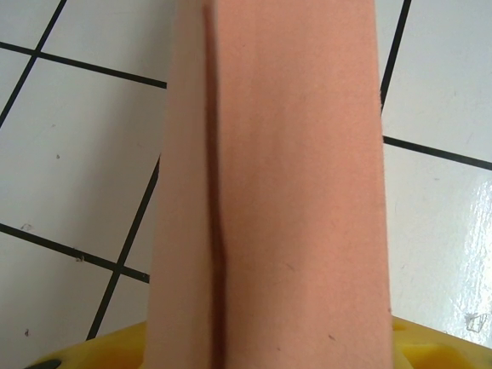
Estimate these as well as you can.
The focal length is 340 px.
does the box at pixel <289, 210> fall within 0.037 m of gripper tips No.
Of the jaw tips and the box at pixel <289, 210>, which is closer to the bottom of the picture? The jaw tips.
